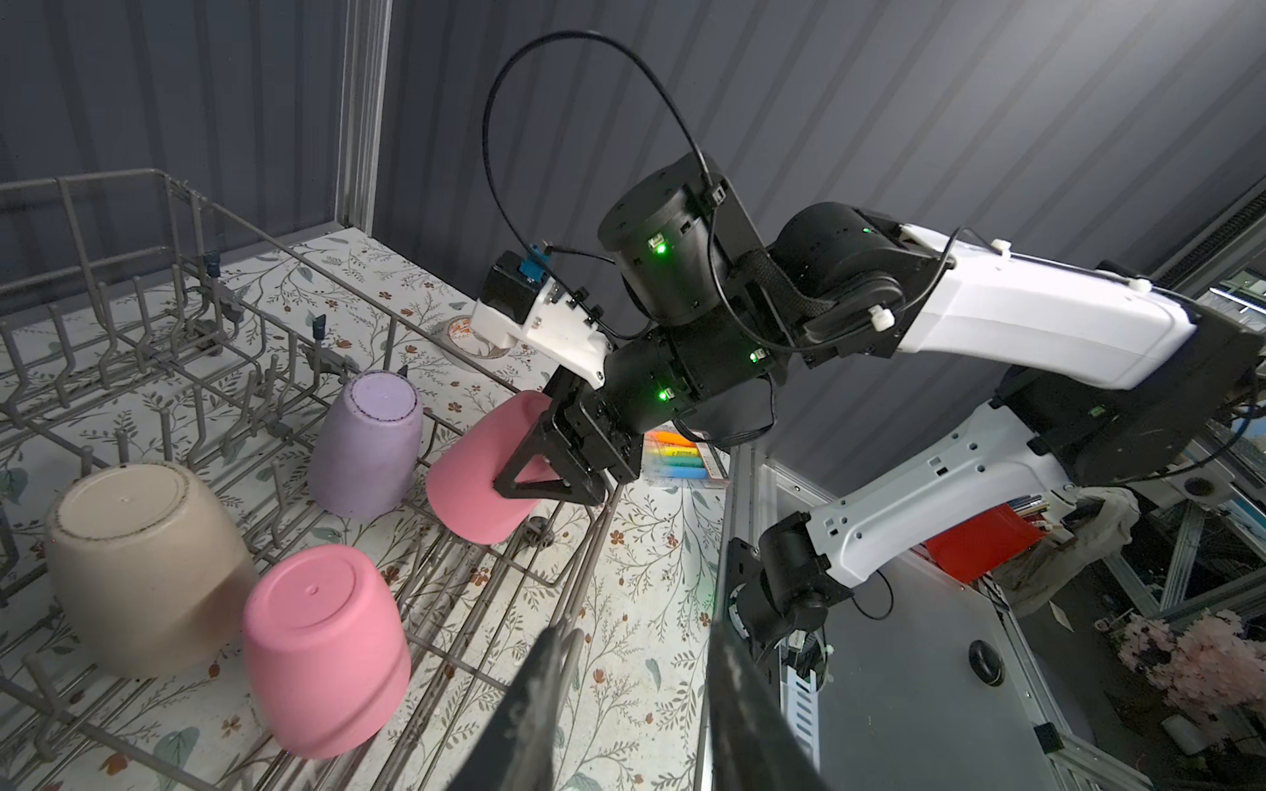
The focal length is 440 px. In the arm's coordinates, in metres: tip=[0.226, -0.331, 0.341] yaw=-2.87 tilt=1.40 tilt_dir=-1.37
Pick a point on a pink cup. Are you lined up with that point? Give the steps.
Pink cup: at (327, 652)
Spot straight below the gripper: below the image
Error right in the image ≈ -0.088 m
Error up in the image ≈ 0.062 m
Image right, in the arm's axes = (cos(yaw), sin(yaw)) = (cos(-2.87), sin(-2.87)) = (-0.963, -0.268)
Image up, in the arm's axes = (-sin(yaw), cos(yaw)) = (0.268, -0.963)
Move = error right × image right + error up × image up = -0.088 × (-0.963, -0.268) + 0.062 × (0.268, -0.963) = (0.101, -0.036) m
Goal = tip + move = (0.226, -0.331) + (0.101, -0.036) = (0.327, -0.367) m
Length of the move = √(0.101² + (-0.036)²) = 0.107 m
Lined up (within 0.02 m)? 0.107 ≥ 0.02, so no
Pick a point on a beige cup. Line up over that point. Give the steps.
Beige cup: at (151, 569)
Spot straight below the gripper: below the image
Error right in the image ≈ -0.179 m
Error up in the image ≈ 0.085 m
Image right, in the arm's axes = (cos(yaw), sin(yaw)) = (cos(-2.87), sin(-2.87)) = (-0.963, -0.268)
Image up, in the arm's axes = (-sin(yaw), cos(yaw)) = (0.268, -0.963)
Move = error right × image right + error up × image up = -0.179 × (-0.963, -0.268) + 0.085 × (0.268, -0.963) = (0.195, -0.034) m
Goal = tip + move = (0.226, -0.331) + (0.195, -0.034) = (0.421, -0.365) m
Length of the move = √(0.195² + (-0.034)²) = 0.198 m
Lined up to begin with (within 0.02 m)? 0.198 ≥ 0.02, so no
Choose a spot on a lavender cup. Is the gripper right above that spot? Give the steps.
Lavender cup: at (371, 432)
Spot straight below the gripper: below the image
Error right in the image ≈ -0.124 m
Error up in the image ≈ 0.194 m
Image right, in the arm's axes = (cos(yaw), sin(yaw)) = (cos(-2.87), sin(-2.87)) = (-0.963, -0.268)
Image up, in the arm's axes = (-sin(yaw), cos(yaw)) = (0.268, -0.963)
Move = error right × image right + error up × image up = -0.124 × (-0.963, -0.268) + 0.194 × (0.268, -0.963) = (0.171, -0.154) m
Goal = tip + move = (0.226, -0.331) + (0.171, -0.154) = (0.397, -0.485) m
Length of the move = √(0.171² + (-0.154)²) = 0.230 m
Lined up (within 0.02 m)? 0.230 ≥ 0.02, so no
